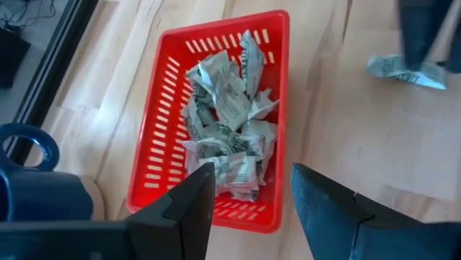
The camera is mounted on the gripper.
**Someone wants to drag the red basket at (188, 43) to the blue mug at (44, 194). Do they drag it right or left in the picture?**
left

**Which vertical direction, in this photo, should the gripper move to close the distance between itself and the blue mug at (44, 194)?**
down

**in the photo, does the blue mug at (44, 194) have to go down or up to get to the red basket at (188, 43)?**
up

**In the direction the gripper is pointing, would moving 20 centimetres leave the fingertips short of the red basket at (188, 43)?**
nope

